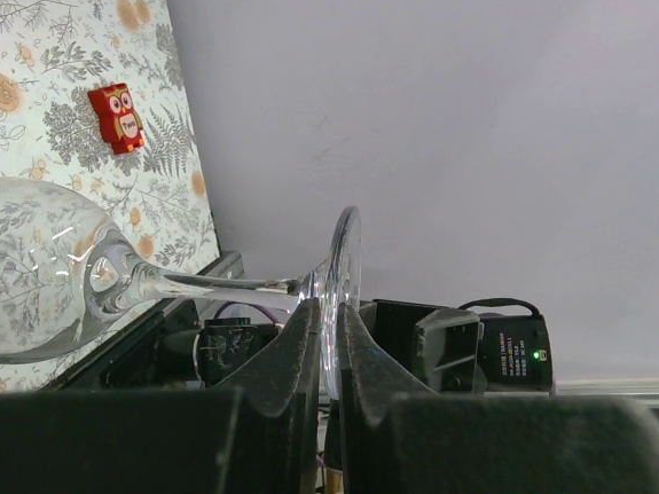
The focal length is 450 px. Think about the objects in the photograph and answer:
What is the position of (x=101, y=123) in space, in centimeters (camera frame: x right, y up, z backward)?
(-24.4, 13.2, -48.3)

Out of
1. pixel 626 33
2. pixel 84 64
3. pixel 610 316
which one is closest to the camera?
pixel 84 64

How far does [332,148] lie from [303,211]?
11.9 centimetres

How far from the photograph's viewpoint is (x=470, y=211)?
0.703 meters

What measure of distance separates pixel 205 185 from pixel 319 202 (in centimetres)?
19.3

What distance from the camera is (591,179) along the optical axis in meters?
0.647

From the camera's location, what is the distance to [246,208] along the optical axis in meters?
0.778

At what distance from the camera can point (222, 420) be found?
38 mm

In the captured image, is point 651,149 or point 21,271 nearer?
point 21,271

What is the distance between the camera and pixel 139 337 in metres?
0.509

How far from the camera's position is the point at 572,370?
76.3 cm

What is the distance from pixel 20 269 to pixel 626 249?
764 mm

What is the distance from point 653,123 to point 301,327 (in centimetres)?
68.6

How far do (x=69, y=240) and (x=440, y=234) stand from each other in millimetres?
627

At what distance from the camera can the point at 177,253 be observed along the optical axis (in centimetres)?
61.5

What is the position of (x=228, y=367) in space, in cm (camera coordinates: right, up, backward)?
(-11.0, -13.1, -48.7)

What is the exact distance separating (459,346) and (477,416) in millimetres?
216

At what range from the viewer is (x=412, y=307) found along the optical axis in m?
0.261

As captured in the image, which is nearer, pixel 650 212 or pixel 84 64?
pixel 84 64

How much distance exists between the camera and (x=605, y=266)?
2.268 ft

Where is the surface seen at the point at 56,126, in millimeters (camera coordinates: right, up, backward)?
(-257, 113, -424)

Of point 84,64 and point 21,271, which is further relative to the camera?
point 84,64

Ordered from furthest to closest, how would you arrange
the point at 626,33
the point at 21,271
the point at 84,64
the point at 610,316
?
the point at 610,316 → the point at 626,33 → the point at 84,64 → the point at 21,271
